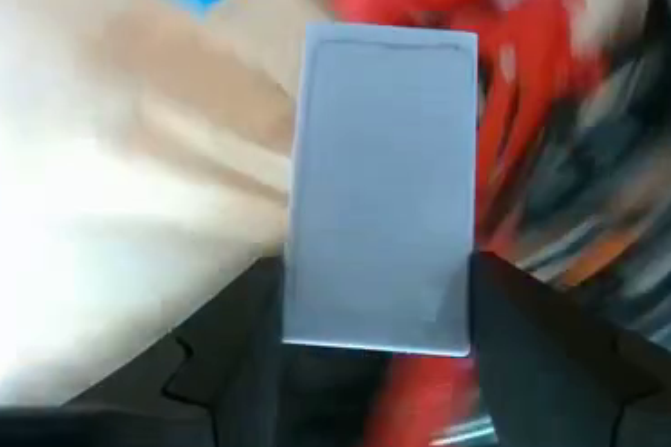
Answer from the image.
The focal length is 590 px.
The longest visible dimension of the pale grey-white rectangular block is six centimetres.
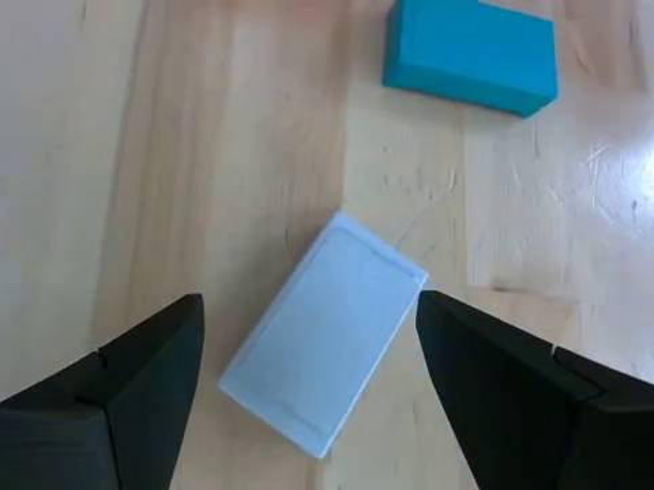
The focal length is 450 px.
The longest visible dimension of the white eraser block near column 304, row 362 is six centimetres.
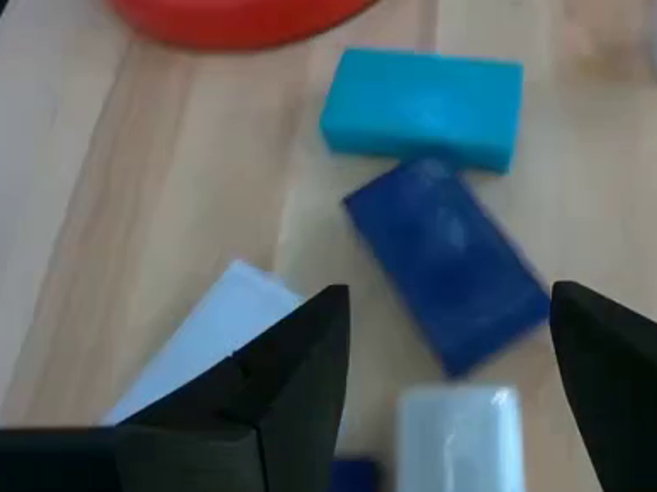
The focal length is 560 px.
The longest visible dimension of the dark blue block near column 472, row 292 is six centimetres.
